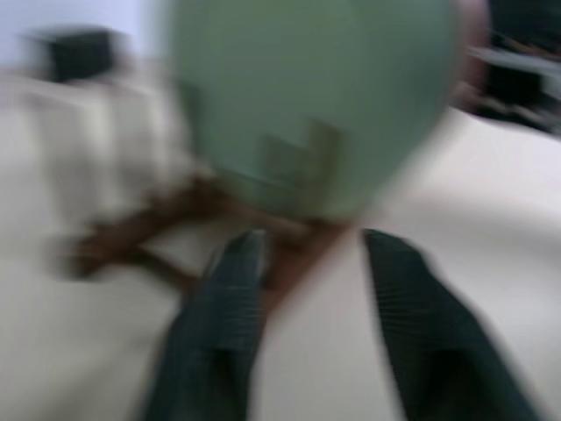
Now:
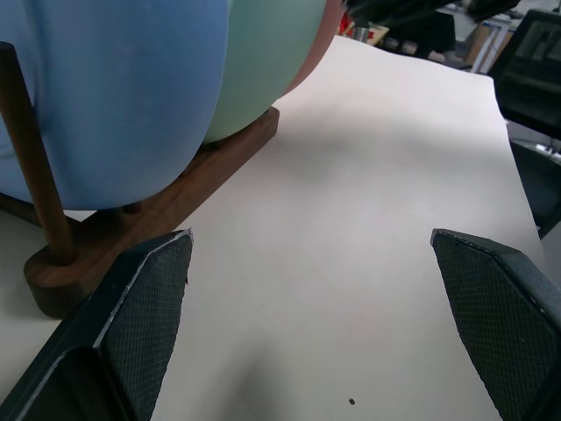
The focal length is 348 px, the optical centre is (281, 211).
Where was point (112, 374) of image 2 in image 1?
on the gripper
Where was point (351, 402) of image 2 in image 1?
out of view
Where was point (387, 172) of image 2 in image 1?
[507, 259]
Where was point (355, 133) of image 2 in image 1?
[467, 213]
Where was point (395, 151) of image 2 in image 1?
[513, 235]
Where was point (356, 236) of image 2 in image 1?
hidden
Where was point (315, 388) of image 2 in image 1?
out of view
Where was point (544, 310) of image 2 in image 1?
on the gripper
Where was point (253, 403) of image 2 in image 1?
out of view
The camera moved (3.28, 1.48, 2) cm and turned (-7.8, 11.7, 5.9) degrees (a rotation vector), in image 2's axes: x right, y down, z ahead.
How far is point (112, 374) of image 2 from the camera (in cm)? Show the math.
Same point in image 1: it moves with the camera, so can't triangulate
Estimated depth ~ 5.8 cm
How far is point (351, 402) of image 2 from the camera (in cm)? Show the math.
Same point in image 1: out of view, so can't triangulate
Estimated depth ~ 12.9 cm
